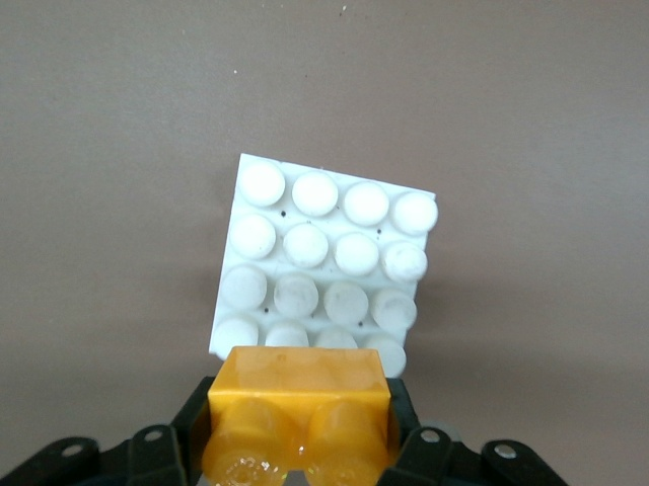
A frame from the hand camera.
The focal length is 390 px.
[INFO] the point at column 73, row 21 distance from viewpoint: 22.3 centimetres
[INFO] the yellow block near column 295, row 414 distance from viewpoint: 13.2 centimetres
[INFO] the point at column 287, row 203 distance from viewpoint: 24.5 centimetres
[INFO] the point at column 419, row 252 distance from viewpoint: 24.2 centimetres
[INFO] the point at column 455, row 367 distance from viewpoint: 28.0 centimetres
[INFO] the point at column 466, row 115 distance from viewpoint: 25.9 centimetres
